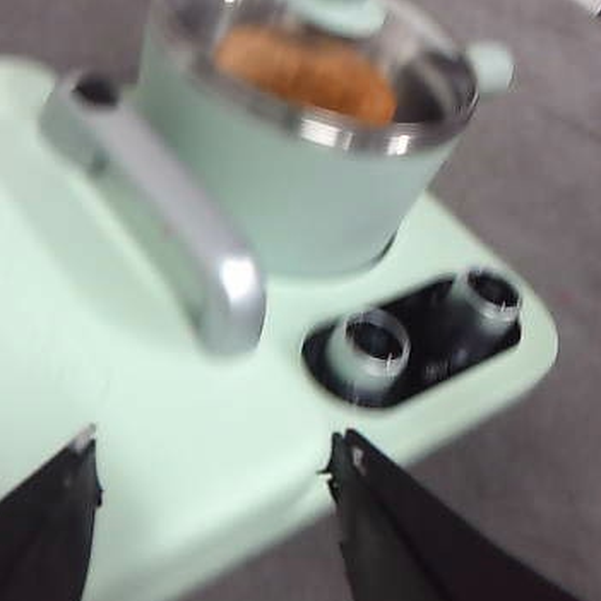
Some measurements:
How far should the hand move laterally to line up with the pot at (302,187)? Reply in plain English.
That's 1.4 in to the right.
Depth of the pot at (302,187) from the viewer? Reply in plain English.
About 13.0 in from the camera.
